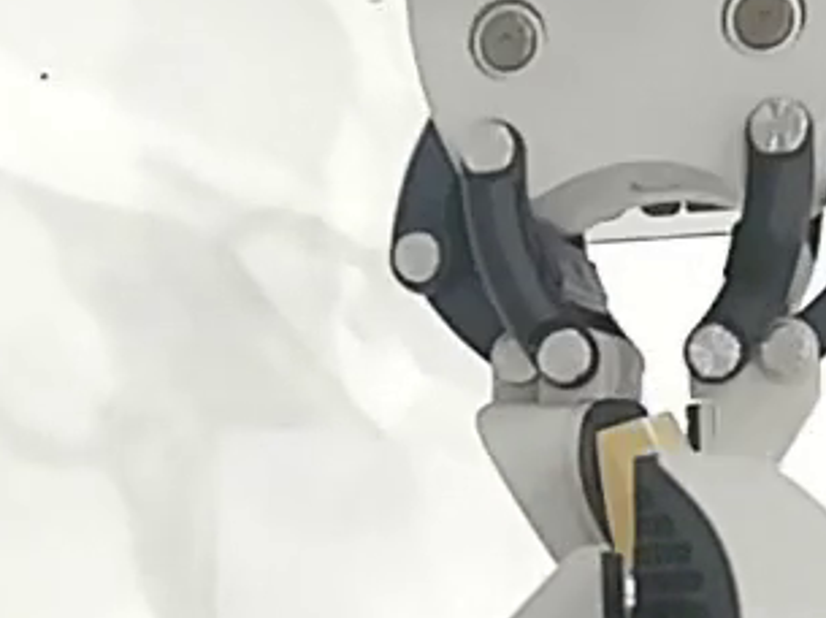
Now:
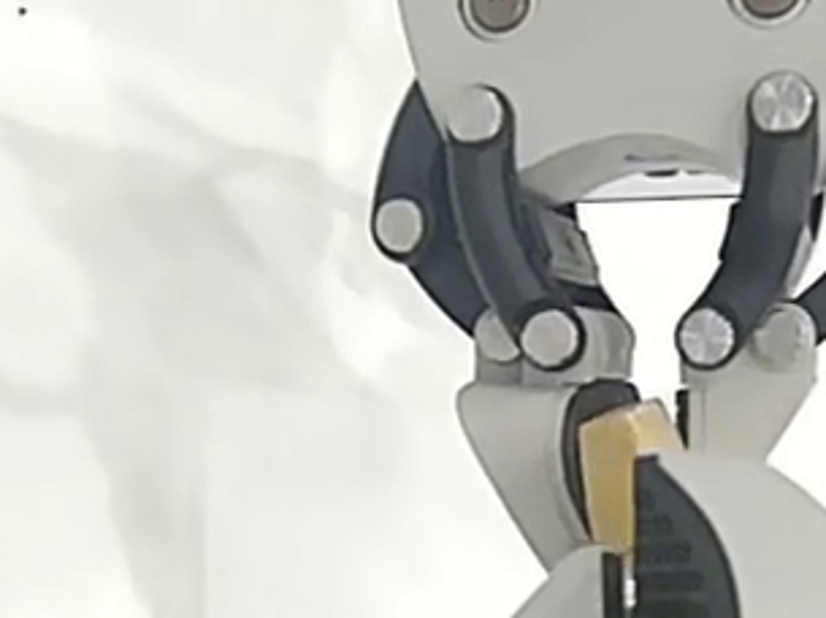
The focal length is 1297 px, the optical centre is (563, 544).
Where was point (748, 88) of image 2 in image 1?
[746, 113]
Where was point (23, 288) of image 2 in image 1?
[48, 347]
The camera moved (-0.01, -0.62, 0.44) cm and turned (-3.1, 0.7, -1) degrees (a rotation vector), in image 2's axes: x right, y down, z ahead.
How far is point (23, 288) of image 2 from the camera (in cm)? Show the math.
Match in image 1: (48, 347)
Lens distortion: too large to triangulate
Estimated depth ~ 30.0 cm
